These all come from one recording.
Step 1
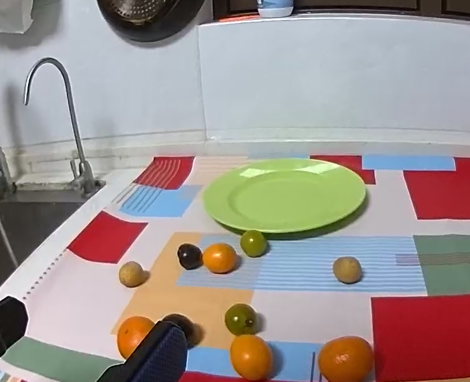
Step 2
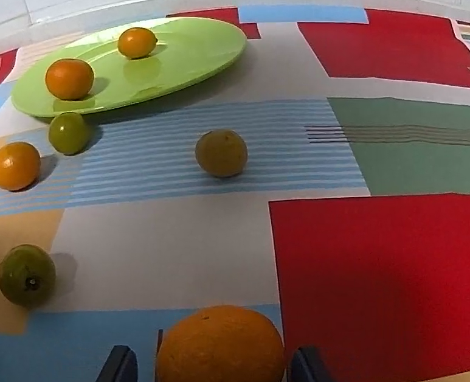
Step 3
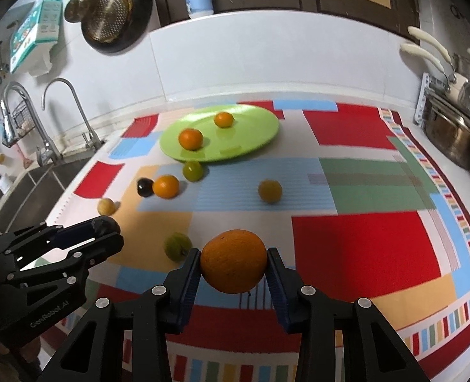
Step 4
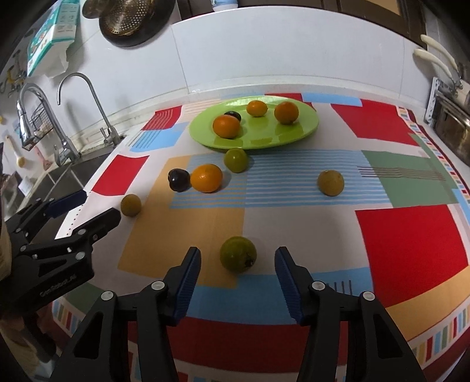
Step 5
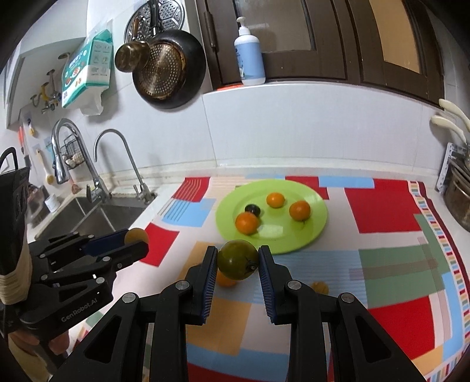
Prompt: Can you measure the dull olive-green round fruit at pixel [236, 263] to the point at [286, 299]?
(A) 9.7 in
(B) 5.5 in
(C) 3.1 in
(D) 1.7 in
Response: D

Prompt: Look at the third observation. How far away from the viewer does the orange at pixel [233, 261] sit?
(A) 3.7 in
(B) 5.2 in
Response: A

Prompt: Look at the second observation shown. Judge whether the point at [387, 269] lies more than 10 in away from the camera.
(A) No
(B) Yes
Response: A

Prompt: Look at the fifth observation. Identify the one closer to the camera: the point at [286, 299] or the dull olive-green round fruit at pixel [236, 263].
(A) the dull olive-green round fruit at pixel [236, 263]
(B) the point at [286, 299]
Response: B

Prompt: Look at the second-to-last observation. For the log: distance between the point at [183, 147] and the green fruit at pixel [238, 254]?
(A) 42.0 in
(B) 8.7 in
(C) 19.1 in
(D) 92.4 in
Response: B

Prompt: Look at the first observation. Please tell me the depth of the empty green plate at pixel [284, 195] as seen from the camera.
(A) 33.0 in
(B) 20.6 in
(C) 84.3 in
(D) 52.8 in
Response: B

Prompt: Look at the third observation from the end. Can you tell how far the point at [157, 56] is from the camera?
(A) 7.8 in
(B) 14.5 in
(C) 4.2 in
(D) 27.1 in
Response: B

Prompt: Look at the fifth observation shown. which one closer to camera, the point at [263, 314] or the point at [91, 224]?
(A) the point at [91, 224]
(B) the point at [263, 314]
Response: B

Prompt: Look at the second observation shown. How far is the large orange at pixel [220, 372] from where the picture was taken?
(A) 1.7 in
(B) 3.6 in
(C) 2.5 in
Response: B

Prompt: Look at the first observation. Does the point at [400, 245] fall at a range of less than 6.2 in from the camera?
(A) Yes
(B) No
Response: B

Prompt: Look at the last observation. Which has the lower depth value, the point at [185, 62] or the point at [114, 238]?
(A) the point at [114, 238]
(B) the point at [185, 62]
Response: A

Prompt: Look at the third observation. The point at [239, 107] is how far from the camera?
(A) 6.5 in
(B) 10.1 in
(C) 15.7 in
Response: C

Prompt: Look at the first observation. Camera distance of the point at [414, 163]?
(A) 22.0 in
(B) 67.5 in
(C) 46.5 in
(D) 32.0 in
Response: A

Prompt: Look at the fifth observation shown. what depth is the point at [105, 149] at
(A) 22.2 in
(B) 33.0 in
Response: A

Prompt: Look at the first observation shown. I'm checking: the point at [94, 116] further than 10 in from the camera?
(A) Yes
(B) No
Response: A

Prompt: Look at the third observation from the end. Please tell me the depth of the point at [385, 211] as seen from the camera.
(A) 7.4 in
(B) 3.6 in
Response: A

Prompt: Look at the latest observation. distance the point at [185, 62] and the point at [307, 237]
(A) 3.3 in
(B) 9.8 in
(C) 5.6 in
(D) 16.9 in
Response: D

